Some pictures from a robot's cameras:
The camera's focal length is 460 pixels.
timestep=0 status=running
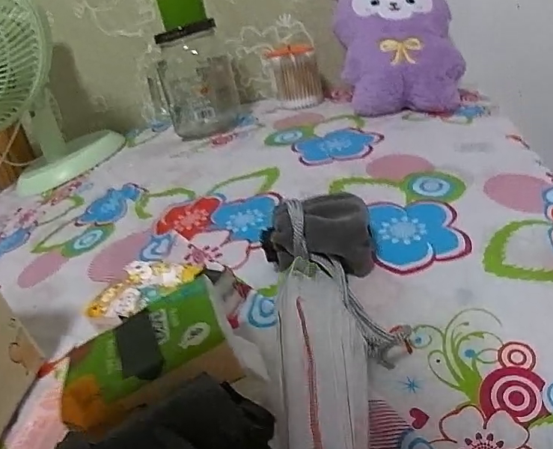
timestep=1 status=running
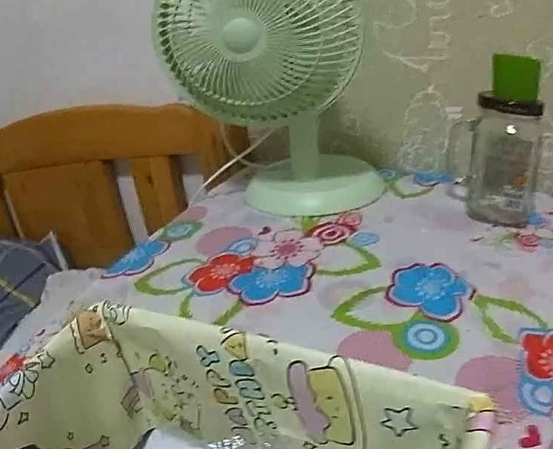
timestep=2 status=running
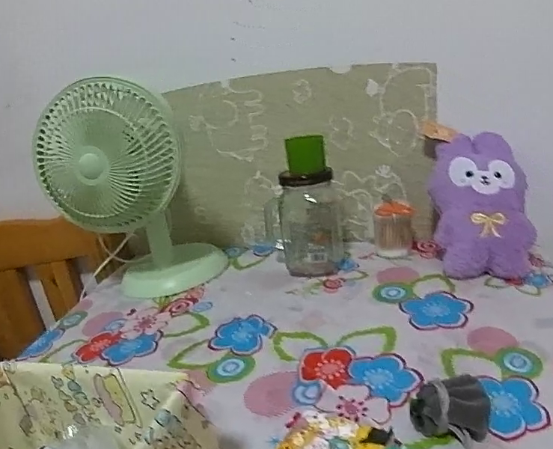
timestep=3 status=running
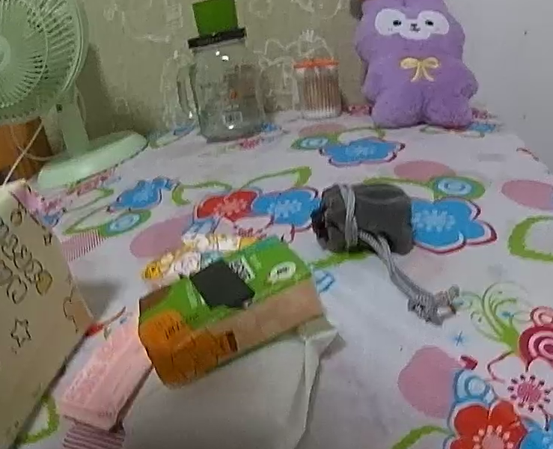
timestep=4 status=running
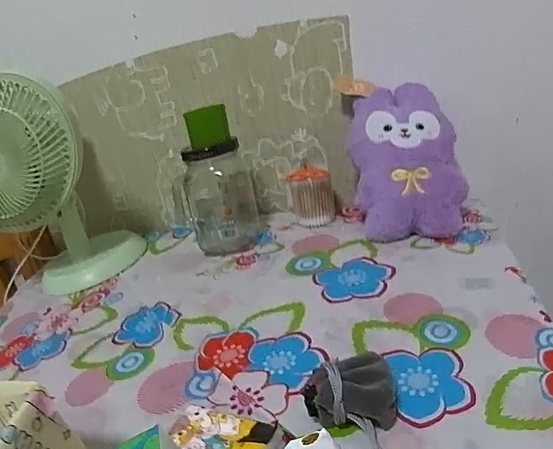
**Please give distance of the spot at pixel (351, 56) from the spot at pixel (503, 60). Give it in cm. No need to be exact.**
21

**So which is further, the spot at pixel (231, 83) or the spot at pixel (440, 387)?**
spot at pixel (231, 83)

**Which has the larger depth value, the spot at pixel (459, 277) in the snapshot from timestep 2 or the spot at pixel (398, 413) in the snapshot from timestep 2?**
spot at pixel (459, 277) in the snapshot from timestep 2

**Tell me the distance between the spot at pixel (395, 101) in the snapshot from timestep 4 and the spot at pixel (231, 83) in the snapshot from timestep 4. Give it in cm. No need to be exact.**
23

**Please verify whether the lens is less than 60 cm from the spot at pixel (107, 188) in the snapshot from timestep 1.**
Nope

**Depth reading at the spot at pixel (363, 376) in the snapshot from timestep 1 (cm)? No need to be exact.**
16

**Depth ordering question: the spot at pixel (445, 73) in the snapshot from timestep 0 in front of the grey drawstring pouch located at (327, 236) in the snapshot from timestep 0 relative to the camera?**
Nope

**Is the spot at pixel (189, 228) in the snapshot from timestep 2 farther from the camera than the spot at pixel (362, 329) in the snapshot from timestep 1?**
Yep

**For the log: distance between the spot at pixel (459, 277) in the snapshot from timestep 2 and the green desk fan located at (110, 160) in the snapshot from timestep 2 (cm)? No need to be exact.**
47

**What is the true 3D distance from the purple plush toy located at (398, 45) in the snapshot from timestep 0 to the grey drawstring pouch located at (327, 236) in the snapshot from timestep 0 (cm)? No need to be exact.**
33

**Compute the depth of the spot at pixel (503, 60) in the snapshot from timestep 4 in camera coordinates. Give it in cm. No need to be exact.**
58

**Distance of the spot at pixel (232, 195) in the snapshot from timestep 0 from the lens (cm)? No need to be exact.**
38

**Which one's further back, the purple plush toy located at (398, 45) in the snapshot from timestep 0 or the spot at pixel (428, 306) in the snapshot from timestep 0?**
purple plush toy located at (398, 45) in the snapshot from timestep 0

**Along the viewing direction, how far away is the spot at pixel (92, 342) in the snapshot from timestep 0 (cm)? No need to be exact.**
18

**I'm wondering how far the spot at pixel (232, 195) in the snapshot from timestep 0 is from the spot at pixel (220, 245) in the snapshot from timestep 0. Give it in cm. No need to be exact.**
8

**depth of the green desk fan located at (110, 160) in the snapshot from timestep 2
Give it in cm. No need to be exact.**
55

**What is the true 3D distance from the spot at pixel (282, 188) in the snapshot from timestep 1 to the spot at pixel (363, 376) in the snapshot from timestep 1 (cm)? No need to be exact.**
41

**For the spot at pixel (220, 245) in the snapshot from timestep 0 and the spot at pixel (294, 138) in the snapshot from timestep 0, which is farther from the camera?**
spot at pixel (294, 138) in the snapshot from timestep 0

